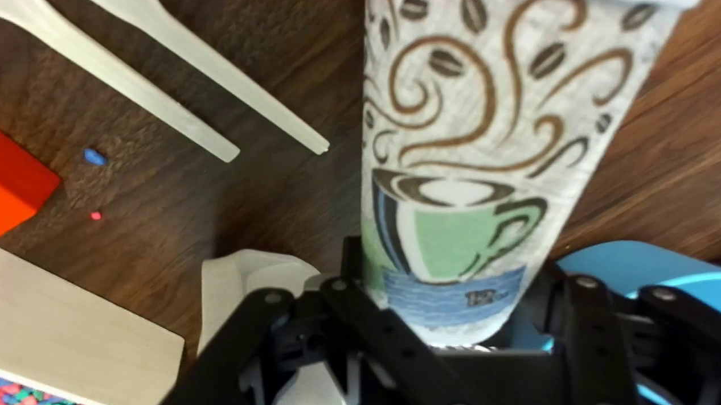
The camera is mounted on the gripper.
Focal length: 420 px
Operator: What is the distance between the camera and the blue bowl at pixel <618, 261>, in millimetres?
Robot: 260 millimetres
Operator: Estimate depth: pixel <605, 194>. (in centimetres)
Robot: 26.7 centimetres
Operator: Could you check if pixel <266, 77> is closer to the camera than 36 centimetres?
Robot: yep
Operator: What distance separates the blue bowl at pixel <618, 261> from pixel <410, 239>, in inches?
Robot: 8.5 inches
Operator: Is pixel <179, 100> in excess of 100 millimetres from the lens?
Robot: yep
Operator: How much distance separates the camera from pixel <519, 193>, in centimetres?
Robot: 9.1 centimetres
